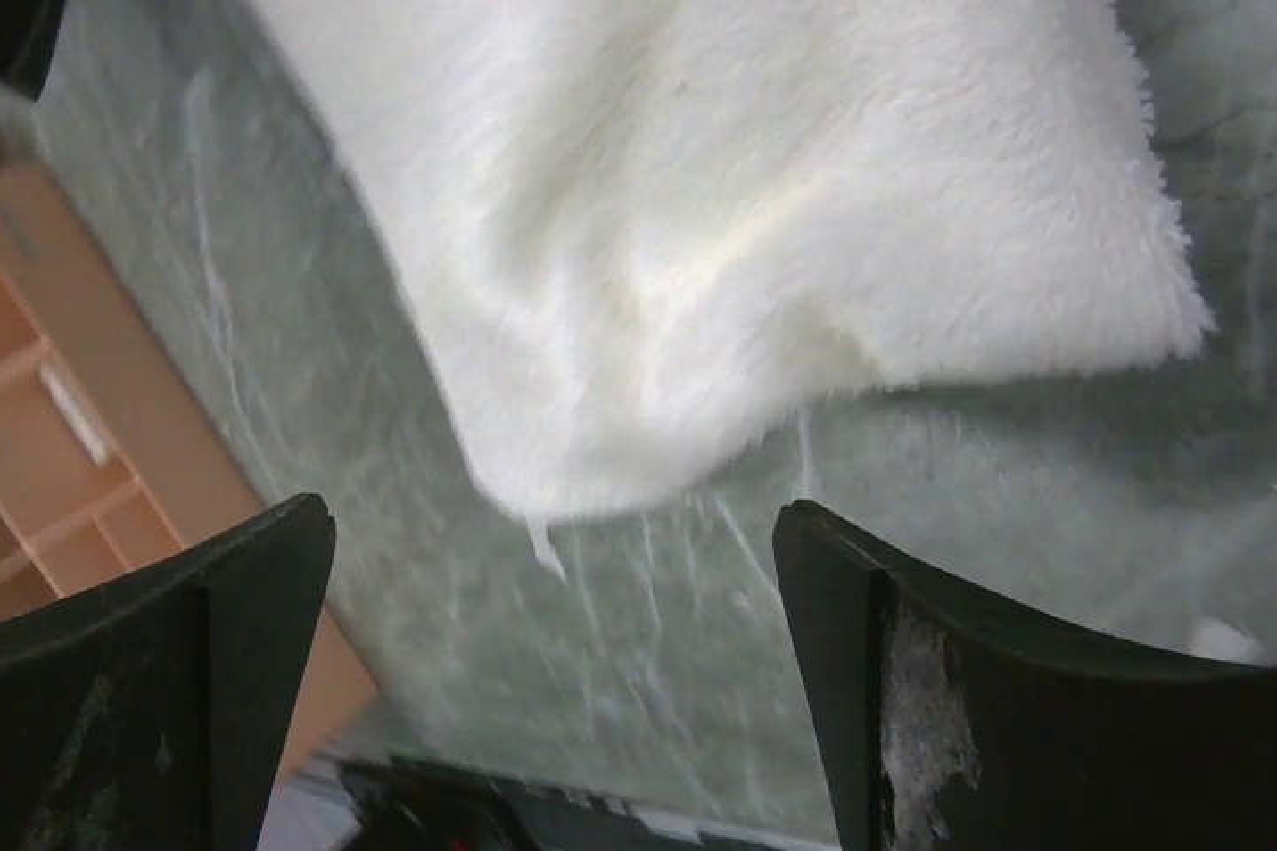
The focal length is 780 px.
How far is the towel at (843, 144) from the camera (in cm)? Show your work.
Actual span ≈ 15.4 cm
Opposite edges: (395, 269), (1139, 63)
Apparent span = √((1139 - 395)² + (269 - 63)²) = 772 px
Depth = focal length · actual span / apparent span = 780 · 15.4 / 772 = 15.6 cm
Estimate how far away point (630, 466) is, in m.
0.170
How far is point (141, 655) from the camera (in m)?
0.086
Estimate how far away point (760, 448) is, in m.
0.187
